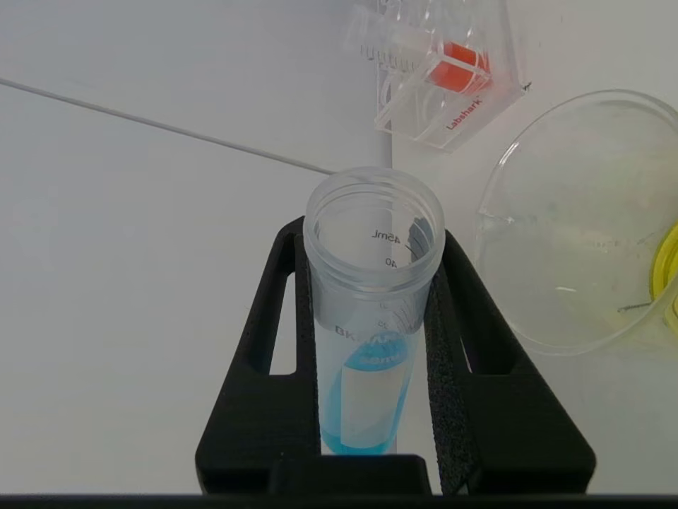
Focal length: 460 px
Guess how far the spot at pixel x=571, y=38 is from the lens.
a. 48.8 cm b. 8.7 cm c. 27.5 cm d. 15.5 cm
c.
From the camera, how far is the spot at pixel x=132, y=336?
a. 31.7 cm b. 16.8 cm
a.
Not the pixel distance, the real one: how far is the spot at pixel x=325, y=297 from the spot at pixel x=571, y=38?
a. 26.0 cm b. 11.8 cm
a.
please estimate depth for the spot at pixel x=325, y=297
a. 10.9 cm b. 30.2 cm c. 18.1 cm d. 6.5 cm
a.
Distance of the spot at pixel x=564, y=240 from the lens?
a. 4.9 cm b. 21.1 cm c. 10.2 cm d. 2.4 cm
b.
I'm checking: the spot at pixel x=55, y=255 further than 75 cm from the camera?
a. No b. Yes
a.
